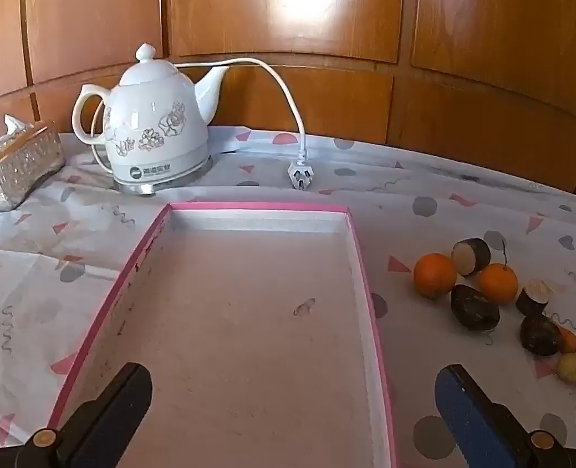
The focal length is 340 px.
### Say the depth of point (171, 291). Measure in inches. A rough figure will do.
Looks like 11 inches.

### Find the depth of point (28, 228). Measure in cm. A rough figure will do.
I'd say 37 centimeters.

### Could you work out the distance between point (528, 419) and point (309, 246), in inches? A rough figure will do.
Roughly 10 inches.

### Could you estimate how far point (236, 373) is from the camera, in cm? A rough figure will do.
I'd estimate 21 centimeters.

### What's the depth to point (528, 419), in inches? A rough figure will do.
The camera is 7 inches from point (528, 419).

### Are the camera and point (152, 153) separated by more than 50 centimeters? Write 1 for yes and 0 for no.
0

